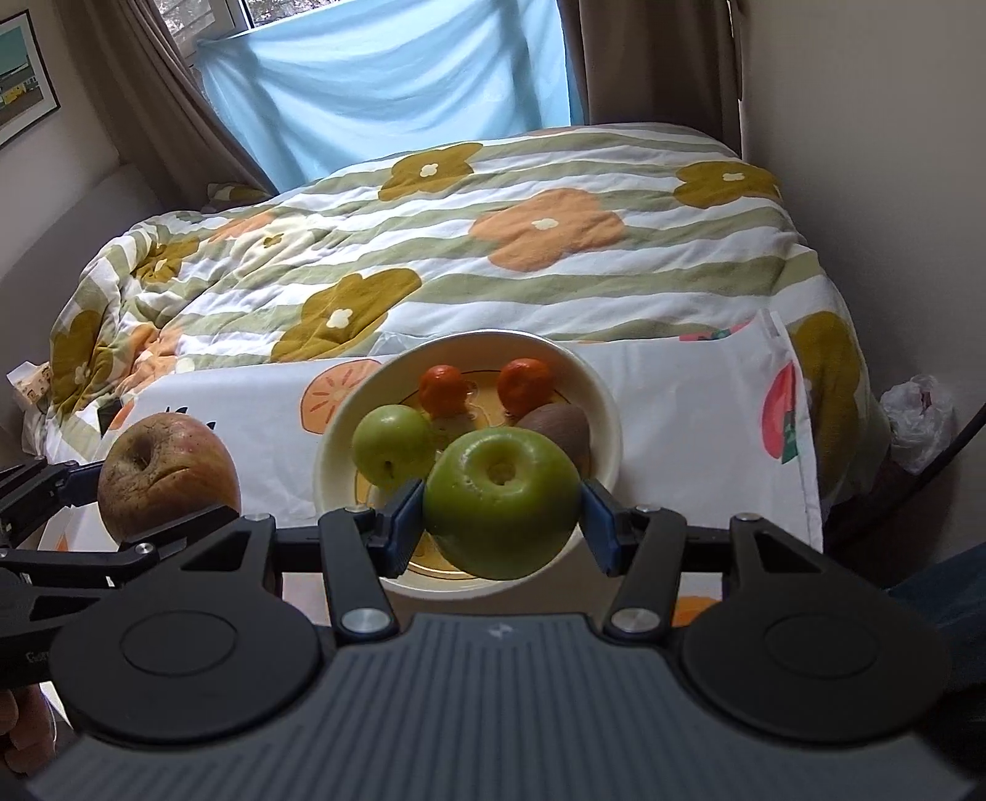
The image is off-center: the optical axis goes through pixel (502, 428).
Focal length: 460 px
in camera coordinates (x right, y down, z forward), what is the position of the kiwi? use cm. (3.9, 2.6, 27.2)
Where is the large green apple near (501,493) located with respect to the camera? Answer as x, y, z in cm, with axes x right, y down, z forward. (0.1, 3.0, 11.8)
